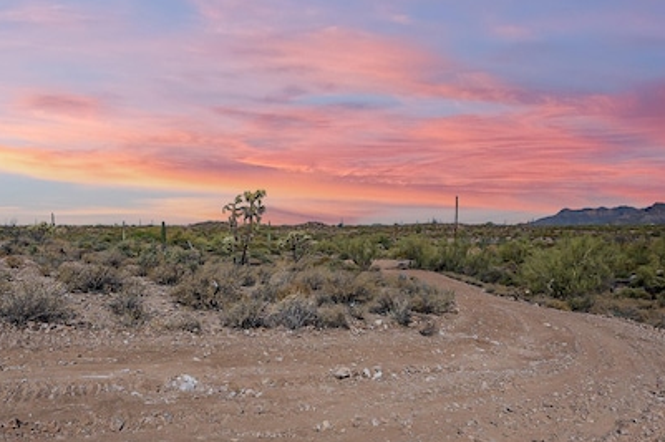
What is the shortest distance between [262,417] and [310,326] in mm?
5167

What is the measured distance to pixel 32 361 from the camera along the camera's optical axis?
8.20m

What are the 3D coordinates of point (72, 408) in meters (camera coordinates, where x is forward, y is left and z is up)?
(6.55, 2.94, -2.12)

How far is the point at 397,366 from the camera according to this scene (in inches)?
369

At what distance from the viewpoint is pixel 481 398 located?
26.2ft

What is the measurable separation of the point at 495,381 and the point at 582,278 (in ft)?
47.7

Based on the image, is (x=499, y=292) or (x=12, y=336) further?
(x=499, y=292)

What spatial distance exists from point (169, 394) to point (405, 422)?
2.94 m

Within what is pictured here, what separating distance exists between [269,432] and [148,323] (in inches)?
221

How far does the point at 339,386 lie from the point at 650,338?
9.44 m

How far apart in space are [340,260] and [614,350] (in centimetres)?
2026

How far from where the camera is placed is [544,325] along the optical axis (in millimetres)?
14625

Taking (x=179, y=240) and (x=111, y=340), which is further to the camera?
(x=179, y=240)

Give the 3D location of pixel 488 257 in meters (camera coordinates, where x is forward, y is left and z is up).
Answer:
(31.46, -8.40, -2.02)

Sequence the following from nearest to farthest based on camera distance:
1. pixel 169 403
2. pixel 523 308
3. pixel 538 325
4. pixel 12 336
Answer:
1. pixel 169 403
2. pixel 12 336
3. pixel 538 325
4. pixel 523 308

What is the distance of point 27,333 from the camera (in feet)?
31.8

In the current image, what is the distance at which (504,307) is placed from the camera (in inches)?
686

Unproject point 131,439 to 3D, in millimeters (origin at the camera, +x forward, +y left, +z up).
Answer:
(5852, 2031, -2224)

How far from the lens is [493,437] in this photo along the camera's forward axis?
21.3 feet

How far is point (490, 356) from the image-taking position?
35.3ft

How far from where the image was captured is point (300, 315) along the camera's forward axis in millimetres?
11985

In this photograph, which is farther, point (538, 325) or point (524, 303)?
point (524, 303)

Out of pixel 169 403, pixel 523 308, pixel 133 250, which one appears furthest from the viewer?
pixel 133 250
